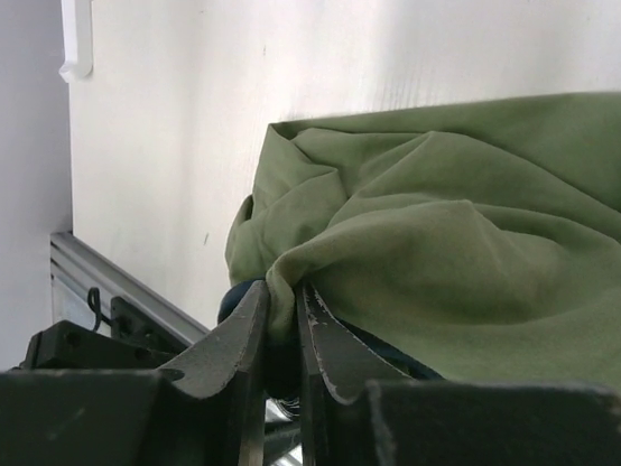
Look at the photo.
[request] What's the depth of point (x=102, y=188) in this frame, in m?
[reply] 0.550 m
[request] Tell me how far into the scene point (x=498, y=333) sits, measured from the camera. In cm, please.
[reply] 17.8 cm
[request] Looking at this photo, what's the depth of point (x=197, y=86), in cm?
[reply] 39.8 cm
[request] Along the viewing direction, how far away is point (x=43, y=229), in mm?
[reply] 668 mm
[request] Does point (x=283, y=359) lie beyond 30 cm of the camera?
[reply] no
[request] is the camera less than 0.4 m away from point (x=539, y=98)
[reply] yes
